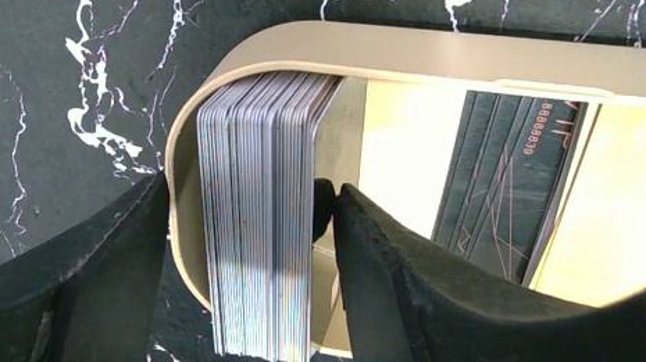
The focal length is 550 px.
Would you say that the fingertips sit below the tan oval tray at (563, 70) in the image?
yes

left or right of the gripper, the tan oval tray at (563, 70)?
right

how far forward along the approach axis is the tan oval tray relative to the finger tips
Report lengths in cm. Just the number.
1.2

